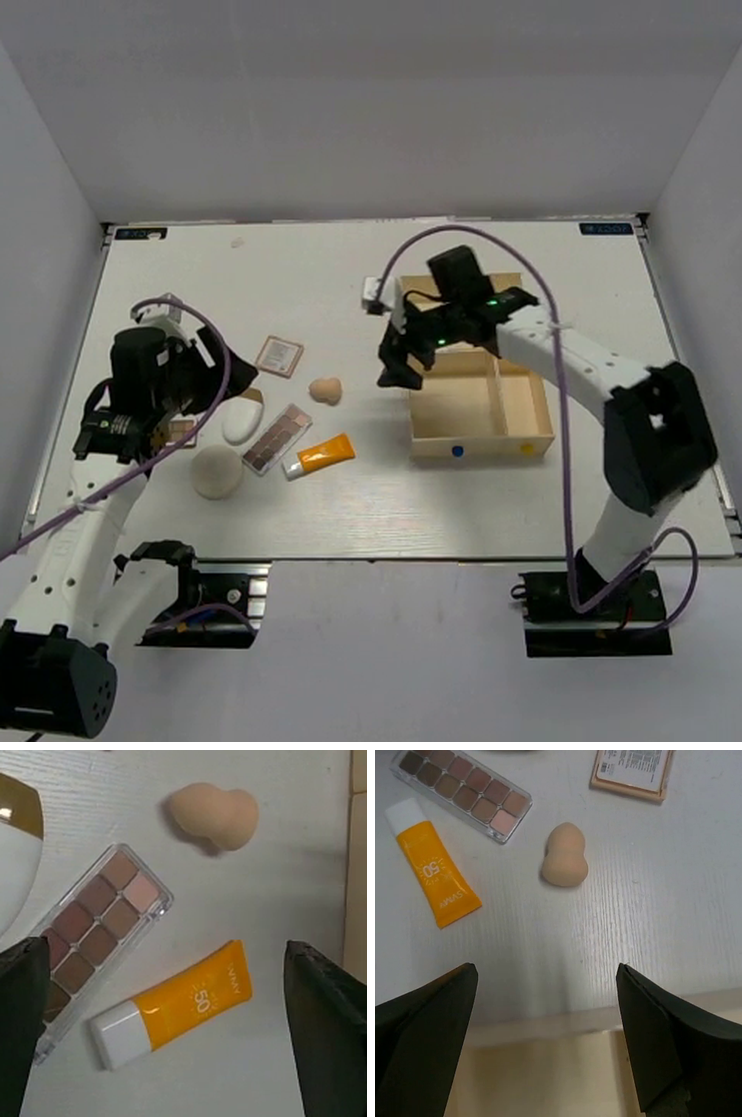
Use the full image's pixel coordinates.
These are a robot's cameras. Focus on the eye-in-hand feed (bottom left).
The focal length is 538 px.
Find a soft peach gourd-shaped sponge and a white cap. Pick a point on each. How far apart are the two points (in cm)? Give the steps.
Soft peach gourd-shaped sponge: pixel (214, 816), depth: about 33.0 cm
White cap: pixel (121, 1036), depth: about 31.2 cm
Offset in the image plane: about 14.1 cm
Depth offset = 33.0 - 31.2 = 1.8 cm
Total distance = sqrt(offset in the image plane^2 + depth offset^2) = sqrt(14.1^2 + 1.8^2) = 14.2 cm
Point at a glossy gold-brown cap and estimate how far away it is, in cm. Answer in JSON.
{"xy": [3, 798], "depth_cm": 26.9}
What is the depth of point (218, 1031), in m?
0.368
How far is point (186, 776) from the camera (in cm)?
35.0
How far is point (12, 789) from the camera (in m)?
0.272
